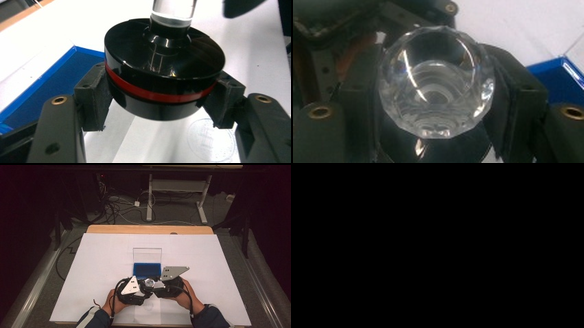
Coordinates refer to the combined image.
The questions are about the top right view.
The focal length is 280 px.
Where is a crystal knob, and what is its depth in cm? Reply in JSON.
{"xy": [434, 78], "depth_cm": 8.7}
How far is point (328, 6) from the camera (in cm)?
14.0
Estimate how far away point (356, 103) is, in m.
0.076
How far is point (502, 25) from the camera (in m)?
0.316
